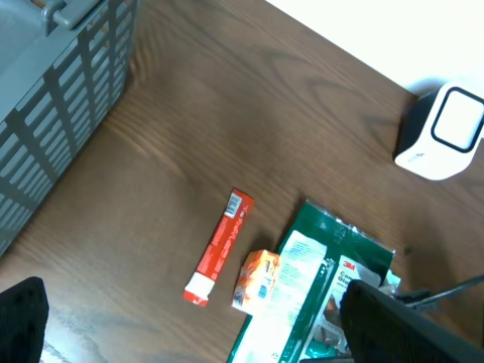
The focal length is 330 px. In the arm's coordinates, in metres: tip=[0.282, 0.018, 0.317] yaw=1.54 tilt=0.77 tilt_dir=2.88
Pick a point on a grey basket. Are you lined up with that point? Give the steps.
Grey basket: pixel (14, 142)
Spot straight below the gripper: (138, 281)
Offset right in the picture ≈ -0.100 m
Offset up in the picture ≈ 0.093 m
Picture right, in the arm's axes = (cos(yaw), sin(yaw)) = (cos(1.54), sin(1.54)) = (0.031, 1.000)
Picture up, in the arm's axes = (-sin(yaw), cos(yaw)) = (-1.000, 0.031)
Move = offset right * picture right + offset up * picture up = -0.100 * (0.031, 1.000) + 0.093 * (-1.000, 0.031) = (-0.096, -0.097) m
New position = tip + move = (0.282, 0.018) + (-0.096, -0.097) = (0.186, -0.079) m
Length of the move = sqrt((-0.096)^2 + (-0.097)^2) = 0.136 m
Lined up (within 0.02 m)? 0.136 >= 0.02, so no
